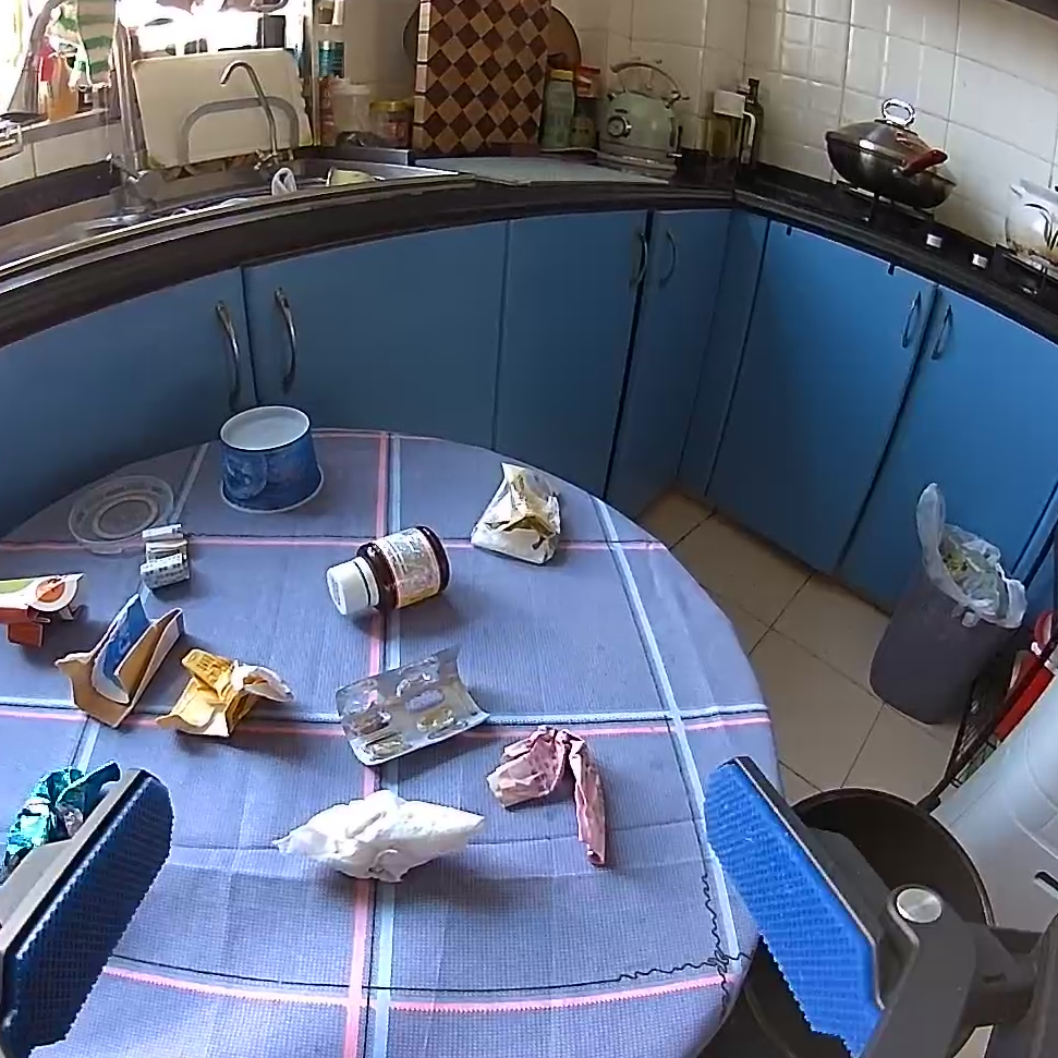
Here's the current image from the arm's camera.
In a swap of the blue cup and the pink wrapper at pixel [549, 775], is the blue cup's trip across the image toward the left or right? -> right
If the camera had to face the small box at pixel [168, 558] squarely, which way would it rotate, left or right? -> left
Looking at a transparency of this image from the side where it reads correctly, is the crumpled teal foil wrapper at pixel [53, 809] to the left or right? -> left
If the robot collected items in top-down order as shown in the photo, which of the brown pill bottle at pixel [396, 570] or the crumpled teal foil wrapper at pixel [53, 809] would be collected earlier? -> the brown pill bottle
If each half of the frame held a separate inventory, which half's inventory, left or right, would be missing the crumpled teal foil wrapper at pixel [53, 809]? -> right
